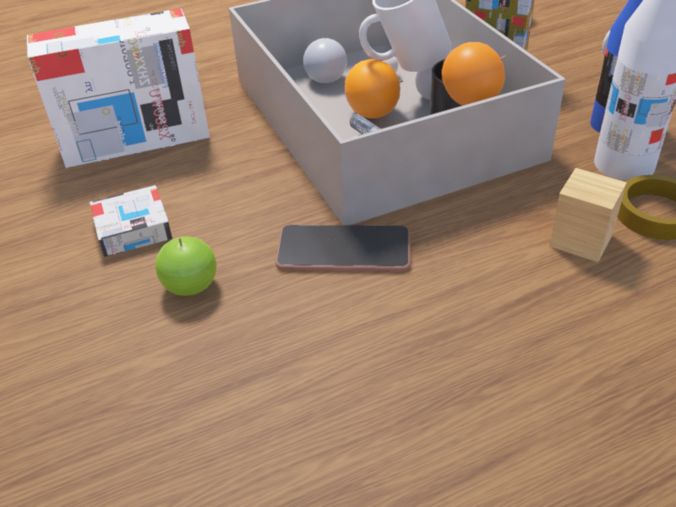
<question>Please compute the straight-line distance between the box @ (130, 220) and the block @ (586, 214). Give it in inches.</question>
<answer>~20.5 inches</answer>
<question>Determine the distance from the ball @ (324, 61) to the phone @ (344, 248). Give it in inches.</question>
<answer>~14.6 inches</answer>
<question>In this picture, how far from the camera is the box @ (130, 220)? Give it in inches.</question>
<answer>~34.8 inches</answer>
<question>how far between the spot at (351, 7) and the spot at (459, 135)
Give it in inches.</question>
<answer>~15.6 inches</answer>
